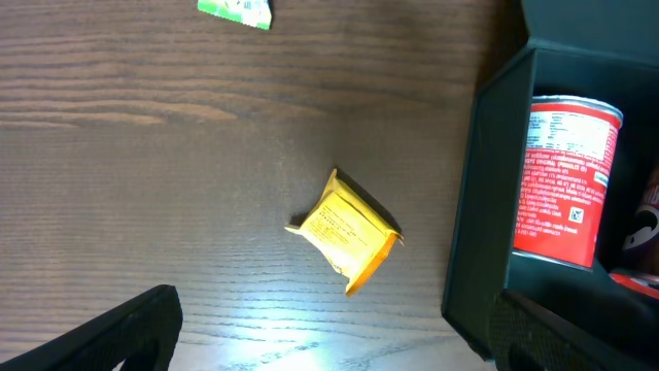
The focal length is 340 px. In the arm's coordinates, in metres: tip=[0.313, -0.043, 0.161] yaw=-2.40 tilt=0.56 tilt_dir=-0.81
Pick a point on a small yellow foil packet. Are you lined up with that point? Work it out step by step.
Small yellow foil packet: pixel (344, 228)
Going straight down, the gripper lands at: (331, 254)
Offset right in the picture ~ 0.009 m
Offset up in the picture ~ 0.019 m
Picture right, in the arm's axes = (cos(yaw), sin(yaw)) = (cos(-2.40), sin(-2.40)) = (-0.737, -0.675)
Picture up, in the arm's axes = (-sin(yaw), cos(yaw)) = (0.675, -0.737)
Move = offset right * picture right + offset up * picture up = 0.009 * (-0.737, -0.675) + 0.019 * (0.675, -0.737) = (0.006, -0.020) m
New position = tip + move = (0.313, -0.043) + (0.006, -0.020) = (0.319, -0.063) m
Distance to move = sqrt(0.006**2 + (-0.020)**2) = 0.021 m
Lined up (within 0.02 m)? 0.021 >= 0.02, so no
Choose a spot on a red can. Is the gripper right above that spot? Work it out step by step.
Red can: pixel (575, 124)
Going straight down, the gripper lands at: (331, 254)
Offset right in the picture ~ 0.147 m
Offset up in the picture ~ 0.084 m
Picture right, in the arm's axes = (cos(yaw), sin(yaw)) = (cos(-2.40), sin(-2.40)) = (-0.737, -0.675)
Picture up, in the arm's axes = (-sin(yaw), cos(yaw)) = (0.675, -0.737)
Move = offset right * picture right + offset up * picture up = 0.147 * (-0.737, -0.675) + 0.084 * (0.675, -0.737) = (-0.052, -0.161) m
New position = tip + move = (0.313, -0.043) + (-0.052, -0.161) = (0.261, -0.204) m
Distance to move = sqrt((-0.052)**2 + (-0.161)**2) = 0.169 m
Lined up (within 0.02 m)? 0.169 >= 0.02, so no
